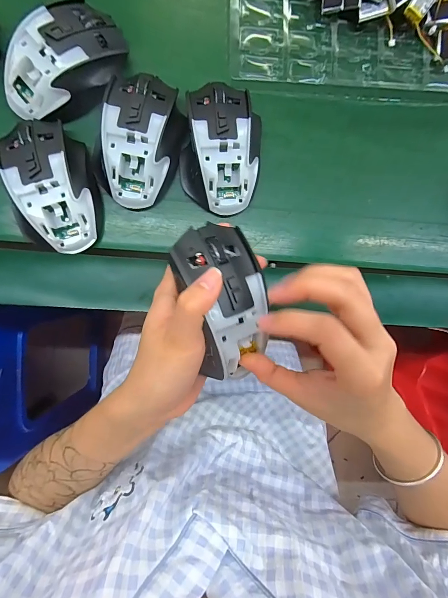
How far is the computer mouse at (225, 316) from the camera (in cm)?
21.8
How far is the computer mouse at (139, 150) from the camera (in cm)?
27.9
